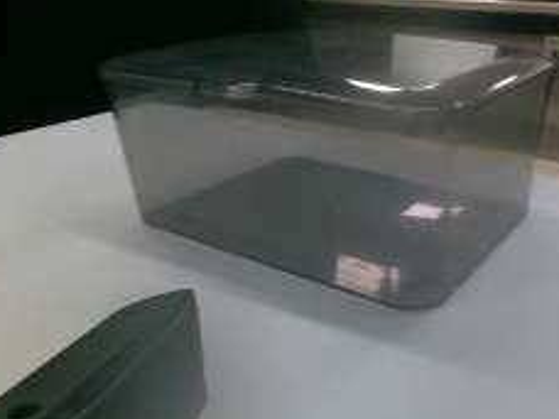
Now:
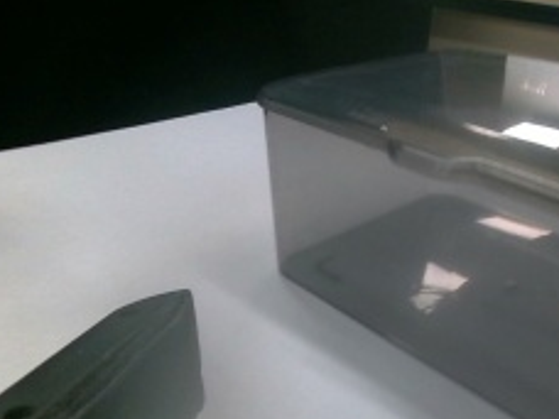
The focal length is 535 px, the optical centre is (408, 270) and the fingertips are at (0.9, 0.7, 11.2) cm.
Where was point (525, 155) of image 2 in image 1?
[301, 79]
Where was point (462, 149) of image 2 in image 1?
[249, 79]
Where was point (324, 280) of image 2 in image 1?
[183, 223]
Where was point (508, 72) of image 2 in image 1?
[318, 38]
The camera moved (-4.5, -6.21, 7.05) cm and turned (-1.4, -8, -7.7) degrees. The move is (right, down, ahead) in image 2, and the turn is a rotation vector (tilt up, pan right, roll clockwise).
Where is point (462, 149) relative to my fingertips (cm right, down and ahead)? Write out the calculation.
Match in image 1: (249, 79)
Lens distortion: small
With the camera's turn undone = (249, 79) rotated by (1.4, 8, 7.7) degrees = (353, 55)
Parallax in x = 353 − 462 = -109 px
Pixels from centre = 353 − 408 = -55 px
Depth = (focal length × move right − pixels from centre × move ahead) ÷ parallax = (535 × (-4.5) − (-55) × 7.05) ÷ (-109) = (-2407.5 − (-387.75)) ÷ (-109) = -2019.75 ÷ (-109) = 18.5 cm
Right of the camera = (x − centre x) × depth ÷ focal length = (462 − 408) × 18.5 ÷ 535 = 1.9 cm
Down from the camera = (y − centre y) × depth ÷ focal length = (149 − 270) × 18.5 ÷ 535 = -4.2 cm
Offset = (right, down, depth) − fingertips = (1.9, -4.2, 18.5) − (0.9, 0.7, 11.2) = (1.0, -4.9, 7.3) cm
Would closing now pinch that exact spot? no
